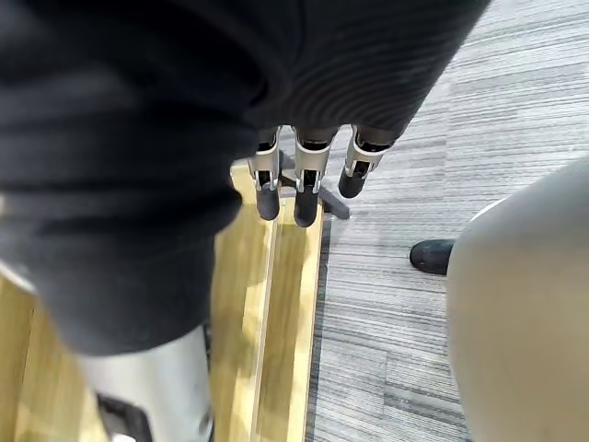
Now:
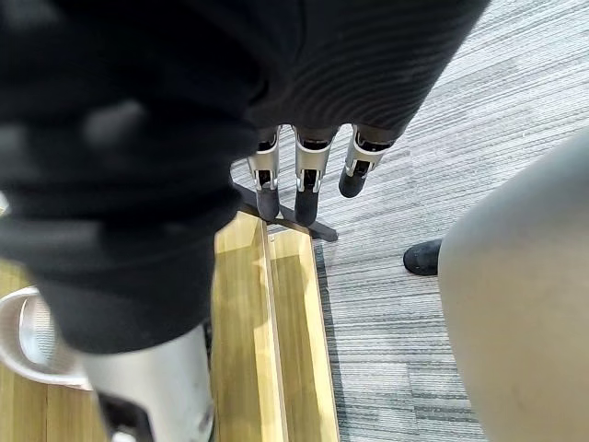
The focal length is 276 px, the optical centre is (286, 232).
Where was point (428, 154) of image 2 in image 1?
[465, 148]
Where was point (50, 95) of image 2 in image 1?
on the gripper
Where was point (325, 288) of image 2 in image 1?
[324, 264]
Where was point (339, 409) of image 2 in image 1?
[312, 380]
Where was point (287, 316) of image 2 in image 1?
[281, 282]
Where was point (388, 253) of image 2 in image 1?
[396, 243]
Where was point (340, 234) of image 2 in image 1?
[353, 213]
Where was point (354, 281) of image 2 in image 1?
[356, 263]
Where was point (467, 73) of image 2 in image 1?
[529, 69]
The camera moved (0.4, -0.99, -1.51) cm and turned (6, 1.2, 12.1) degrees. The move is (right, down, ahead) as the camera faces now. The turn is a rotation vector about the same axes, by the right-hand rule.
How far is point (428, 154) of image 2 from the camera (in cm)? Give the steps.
In image 1: (465, 148)
Lens distortion: small
Without the rotation = (465, 148) rotated by (-6, -1.2, -12.1) degrees = (434, 146)
Disparity in y = 146 - 154 = -8 px, too small to triangulate
Estimated depth ≈ 55.6 cm
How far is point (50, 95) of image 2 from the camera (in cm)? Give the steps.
In image 1: it moves with the camera, so can't triangulate
Estimated depth ≈ 3.5 cm
